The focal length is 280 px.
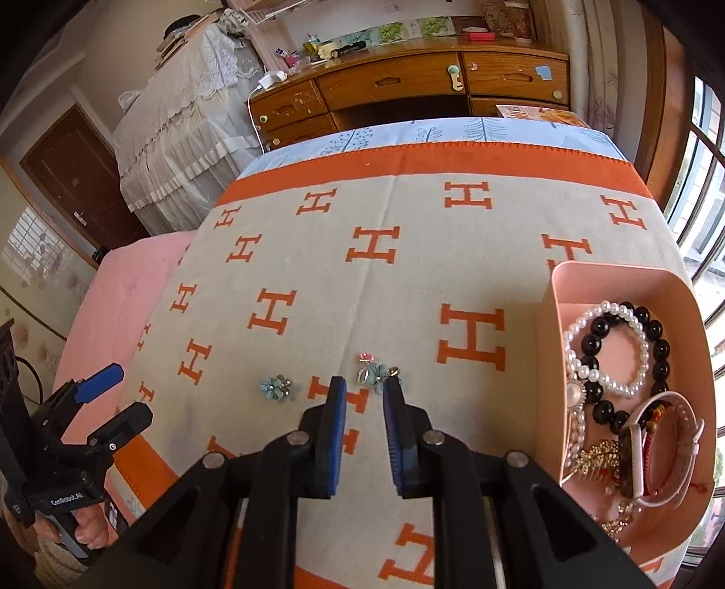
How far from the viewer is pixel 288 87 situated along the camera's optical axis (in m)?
0.741

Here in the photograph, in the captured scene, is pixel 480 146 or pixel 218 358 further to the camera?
pixel 480 146

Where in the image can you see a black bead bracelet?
[594, 344]

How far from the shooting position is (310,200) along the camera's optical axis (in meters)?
0.318

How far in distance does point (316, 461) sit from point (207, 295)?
11.54 inches

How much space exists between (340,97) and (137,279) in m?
0.970

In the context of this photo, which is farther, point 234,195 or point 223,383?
point 234,195

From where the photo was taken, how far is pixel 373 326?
0.204m

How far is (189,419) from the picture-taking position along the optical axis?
0.712 ft

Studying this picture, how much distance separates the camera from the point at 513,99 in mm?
568

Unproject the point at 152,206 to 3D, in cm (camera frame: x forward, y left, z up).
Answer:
(143.3, 149.8, 74.8)

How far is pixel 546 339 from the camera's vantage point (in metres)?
0.136

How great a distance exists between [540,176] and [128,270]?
133.2cm

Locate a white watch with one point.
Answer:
[656,448]

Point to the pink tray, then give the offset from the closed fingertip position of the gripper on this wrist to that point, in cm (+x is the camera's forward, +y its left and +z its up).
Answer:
(548, 340), offset (0.3, -10.4, 2.1)

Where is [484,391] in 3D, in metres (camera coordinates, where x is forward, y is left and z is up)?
(0.156, -0.075, -0.049)

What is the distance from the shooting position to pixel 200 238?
1.257 ft

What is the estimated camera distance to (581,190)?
0.656 feet

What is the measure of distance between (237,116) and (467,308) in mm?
1295

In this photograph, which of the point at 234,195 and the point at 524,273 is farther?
the point at 234,195
